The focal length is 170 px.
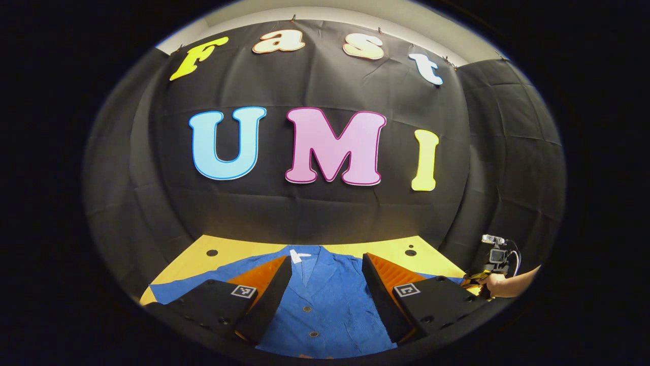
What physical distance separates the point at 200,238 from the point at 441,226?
134.7 centimetres

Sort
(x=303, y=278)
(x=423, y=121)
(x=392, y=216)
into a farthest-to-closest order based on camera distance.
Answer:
(x=392, y=216)
(x=423, y=121)
(x=303, y=278)

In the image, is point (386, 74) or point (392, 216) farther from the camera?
point (392, 216)

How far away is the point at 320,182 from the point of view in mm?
616

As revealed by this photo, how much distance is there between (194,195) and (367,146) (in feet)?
2.600

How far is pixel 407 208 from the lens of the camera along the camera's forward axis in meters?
0.692

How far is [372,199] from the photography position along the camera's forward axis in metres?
0.657

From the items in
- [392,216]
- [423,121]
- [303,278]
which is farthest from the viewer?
[392,216]

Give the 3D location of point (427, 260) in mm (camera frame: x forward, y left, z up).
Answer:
(537, -471, -371)

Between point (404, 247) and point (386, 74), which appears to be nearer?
point (386, 74)

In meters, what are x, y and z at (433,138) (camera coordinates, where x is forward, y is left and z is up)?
(0.583, -0.510, 0.250)

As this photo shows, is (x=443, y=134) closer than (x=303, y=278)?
No

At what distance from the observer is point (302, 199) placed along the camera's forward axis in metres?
0.635

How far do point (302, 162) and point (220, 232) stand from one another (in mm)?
565

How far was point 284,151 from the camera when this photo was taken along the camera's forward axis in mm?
566

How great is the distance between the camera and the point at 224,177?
56.7 centimetres

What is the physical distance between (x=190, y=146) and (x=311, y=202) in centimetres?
60.1

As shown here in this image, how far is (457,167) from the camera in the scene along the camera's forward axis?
25.29 inches

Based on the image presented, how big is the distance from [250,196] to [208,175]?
0.714ft

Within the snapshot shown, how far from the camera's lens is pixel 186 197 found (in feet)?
1.910

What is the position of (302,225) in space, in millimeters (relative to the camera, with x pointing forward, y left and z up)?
(673, 82, -188)

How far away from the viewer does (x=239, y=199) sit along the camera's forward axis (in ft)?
2.007

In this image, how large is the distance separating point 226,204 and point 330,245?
515mm
